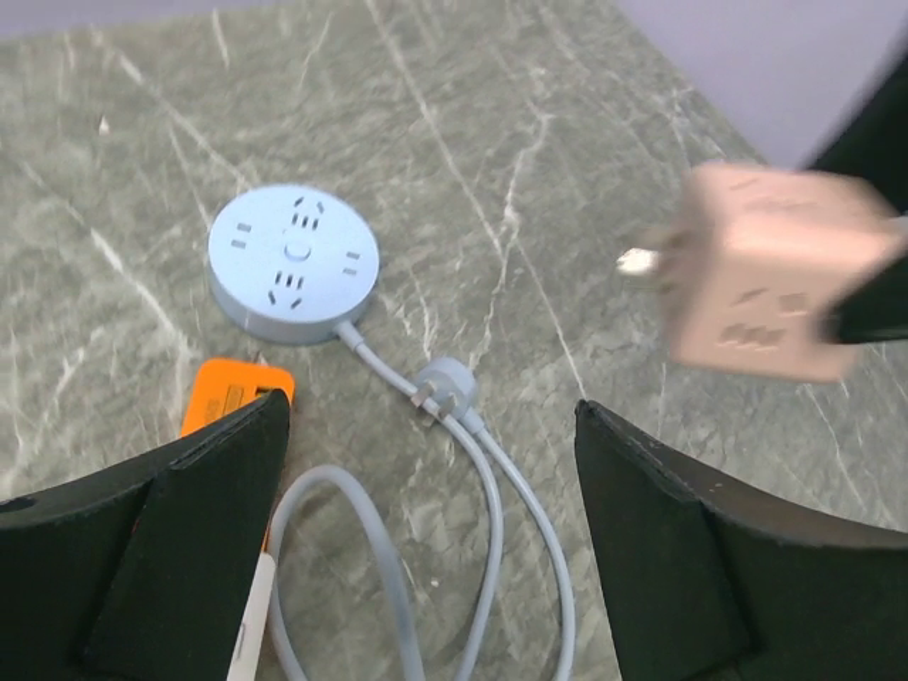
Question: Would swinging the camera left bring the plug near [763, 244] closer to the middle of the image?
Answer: no

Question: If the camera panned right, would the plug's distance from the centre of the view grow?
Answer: no

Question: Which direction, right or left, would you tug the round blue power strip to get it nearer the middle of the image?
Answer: right

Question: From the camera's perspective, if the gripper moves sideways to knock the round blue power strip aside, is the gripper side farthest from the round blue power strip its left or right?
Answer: right

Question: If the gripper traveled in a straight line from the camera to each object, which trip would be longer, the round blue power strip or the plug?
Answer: the round blue power strip

